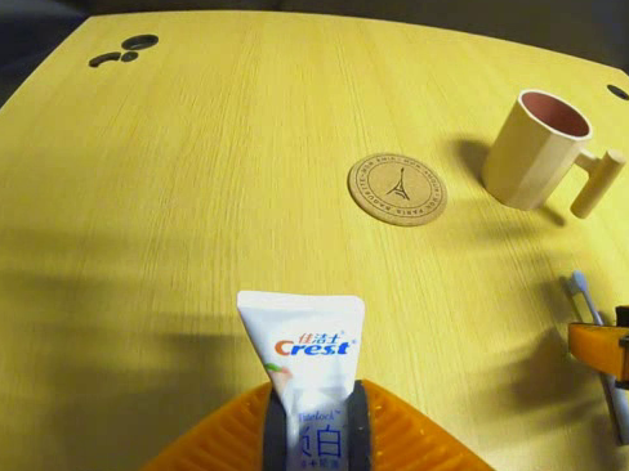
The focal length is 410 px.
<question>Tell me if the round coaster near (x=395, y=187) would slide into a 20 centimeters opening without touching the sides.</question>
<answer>yes</answer>
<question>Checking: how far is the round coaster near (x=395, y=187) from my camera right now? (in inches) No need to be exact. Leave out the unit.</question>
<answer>15</answer>
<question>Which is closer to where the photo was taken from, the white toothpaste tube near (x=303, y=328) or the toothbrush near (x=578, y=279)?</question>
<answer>white toothpaste tube</answer>
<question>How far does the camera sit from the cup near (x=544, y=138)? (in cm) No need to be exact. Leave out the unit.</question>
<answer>31</answer>
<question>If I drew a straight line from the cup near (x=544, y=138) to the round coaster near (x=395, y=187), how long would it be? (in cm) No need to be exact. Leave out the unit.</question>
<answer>14</answer>
